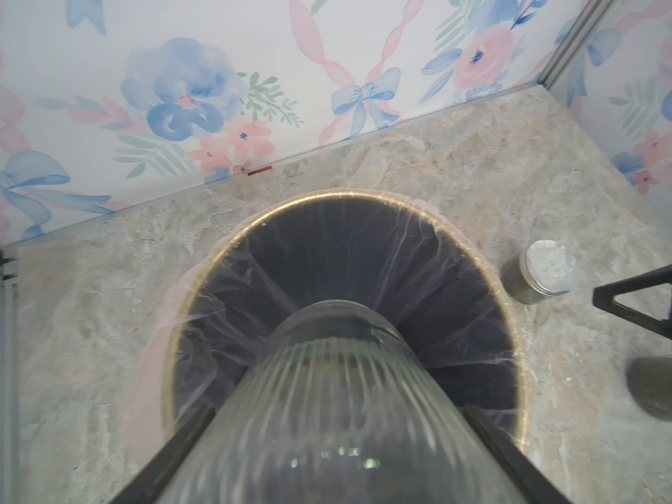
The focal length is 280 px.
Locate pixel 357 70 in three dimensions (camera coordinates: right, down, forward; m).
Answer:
(0.037, -0.290, 0.487)

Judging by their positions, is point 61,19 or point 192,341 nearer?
point 192,341

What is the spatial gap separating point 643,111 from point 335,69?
63.8cm

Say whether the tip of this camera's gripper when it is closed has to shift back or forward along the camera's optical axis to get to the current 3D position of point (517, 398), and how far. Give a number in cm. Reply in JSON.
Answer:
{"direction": "forward", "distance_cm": 6.9}

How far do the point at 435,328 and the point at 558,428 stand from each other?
327 mm

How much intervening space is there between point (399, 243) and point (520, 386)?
11.9cm

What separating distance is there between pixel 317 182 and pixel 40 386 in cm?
49.1

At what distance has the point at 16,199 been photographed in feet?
1.460

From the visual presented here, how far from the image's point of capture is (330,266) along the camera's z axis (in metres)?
0.251

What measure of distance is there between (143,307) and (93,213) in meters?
0.198

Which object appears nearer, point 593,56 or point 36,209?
point 36,209

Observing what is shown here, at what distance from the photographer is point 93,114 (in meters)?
0.392

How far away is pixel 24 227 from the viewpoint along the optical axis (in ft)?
1.600

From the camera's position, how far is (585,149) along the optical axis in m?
0.578

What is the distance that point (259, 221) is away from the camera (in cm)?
20.3

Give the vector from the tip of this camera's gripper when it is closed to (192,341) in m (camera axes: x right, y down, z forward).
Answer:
(-0.095, 0.001, 0.088)

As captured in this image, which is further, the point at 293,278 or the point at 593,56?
the point at 593,56

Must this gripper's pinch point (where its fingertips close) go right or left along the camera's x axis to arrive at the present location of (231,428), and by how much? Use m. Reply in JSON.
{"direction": "left", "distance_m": 0.029}

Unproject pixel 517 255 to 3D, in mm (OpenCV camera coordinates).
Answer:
(300, 5, 448)

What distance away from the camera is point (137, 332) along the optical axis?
43.1 cm

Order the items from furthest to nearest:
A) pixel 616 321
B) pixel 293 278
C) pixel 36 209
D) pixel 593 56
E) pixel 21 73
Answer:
1. pixel 593 56
2. pixel 36 209
3. pixel 616 321
4. pixel 21 73
5. pixel 293 278

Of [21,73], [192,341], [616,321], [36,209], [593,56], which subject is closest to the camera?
[192,341]

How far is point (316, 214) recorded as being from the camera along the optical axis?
215 millimetres

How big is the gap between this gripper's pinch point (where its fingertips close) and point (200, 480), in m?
0.049

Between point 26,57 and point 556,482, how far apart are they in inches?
31.22

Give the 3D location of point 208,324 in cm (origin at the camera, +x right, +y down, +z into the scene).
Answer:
(-8.4, 4.6, 19.2)

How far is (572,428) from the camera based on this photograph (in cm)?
37.9
